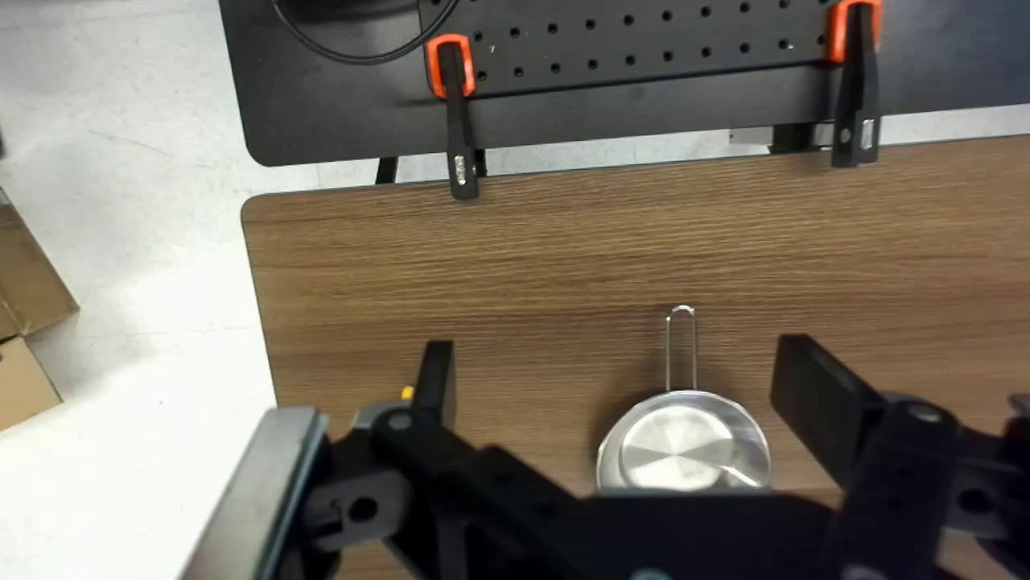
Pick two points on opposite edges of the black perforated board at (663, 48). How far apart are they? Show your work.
Actual size ≈ 23.4 cm
Opposite edges: (471, 48), (826, 48)
Size in pixels = 826 - 471 = 355 px
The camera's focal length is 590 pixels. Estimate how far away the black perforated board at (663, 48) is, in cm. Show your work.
Depth = focal length * actual size / size in pixels = 590 * 23.4 / 355 = 38.9 cm
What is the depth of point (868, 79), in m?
0.364
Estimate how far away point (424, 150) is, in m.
0.428
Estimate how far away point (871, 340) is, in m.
0.458
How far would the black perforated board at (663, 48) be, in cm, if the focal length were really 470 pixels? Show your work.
Depth = focal length * actual size / size in pixels = 470 * 23.4 / 355 = 31.0 cm
